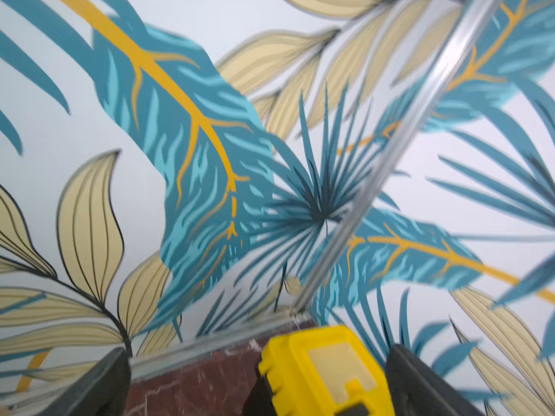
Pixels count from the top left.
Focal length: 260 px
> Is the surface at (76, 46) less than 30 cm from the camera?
yes
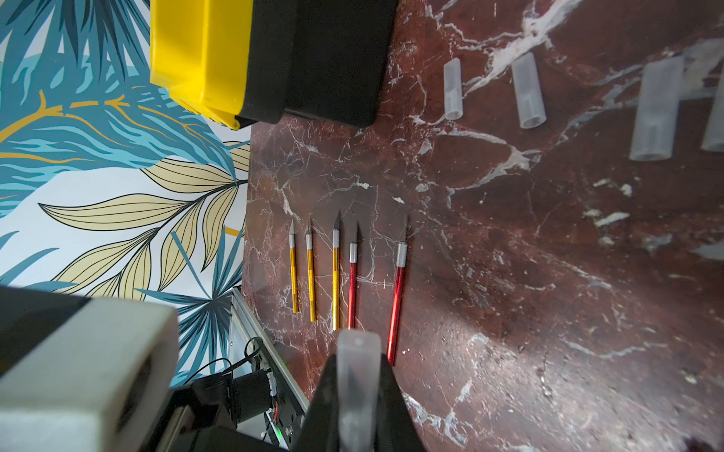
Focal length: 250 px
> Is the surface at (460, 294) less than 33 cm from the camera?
yes
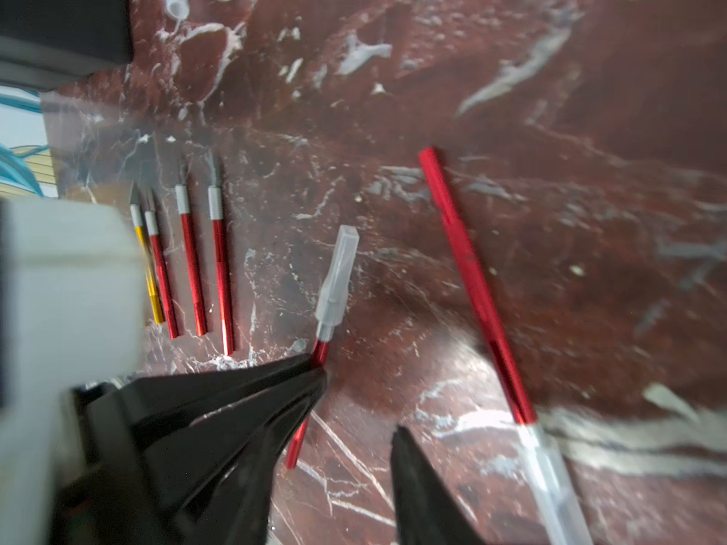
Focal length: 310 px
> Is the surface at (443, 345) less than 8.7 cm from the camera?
no
